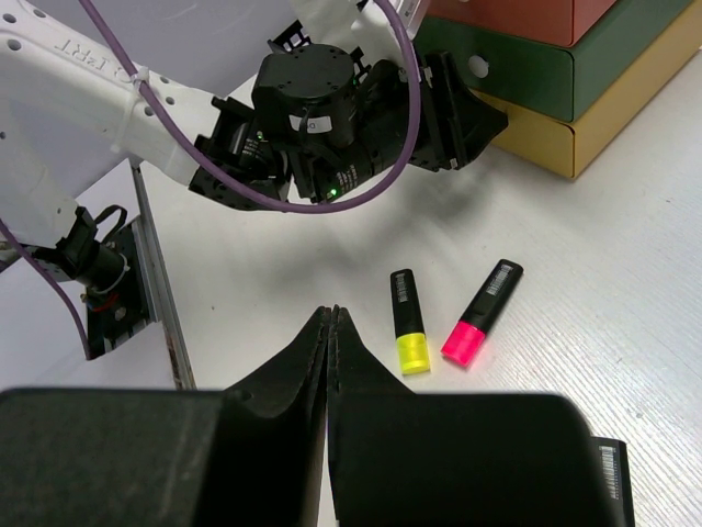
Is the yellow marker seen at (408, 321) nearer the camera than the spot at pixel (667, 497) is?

no

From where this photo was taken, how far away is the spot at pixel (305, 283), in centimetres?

around 49cm

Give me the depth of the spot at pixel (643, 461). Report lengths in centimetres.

around 29cm

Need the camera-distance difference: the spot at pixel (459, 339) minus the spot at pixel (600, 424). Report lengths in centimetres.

around 6cm

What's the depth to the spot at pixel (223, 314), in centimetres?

around 52cm

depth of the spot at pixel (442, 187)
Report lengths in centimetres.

around 48cm

